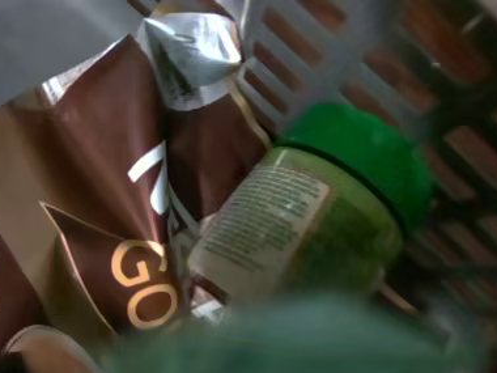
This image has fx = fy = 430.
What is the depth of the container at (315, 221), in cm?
14.9
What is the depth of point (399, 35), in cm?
11.3
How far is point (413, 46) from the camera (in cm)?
11.2
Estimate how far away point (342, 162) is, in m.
0.147
